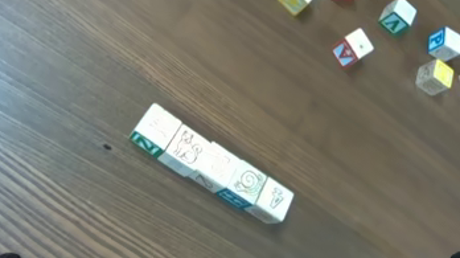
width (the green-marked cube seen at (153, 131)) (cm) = 2.8
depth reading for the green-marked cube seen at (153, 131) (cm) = 34.9
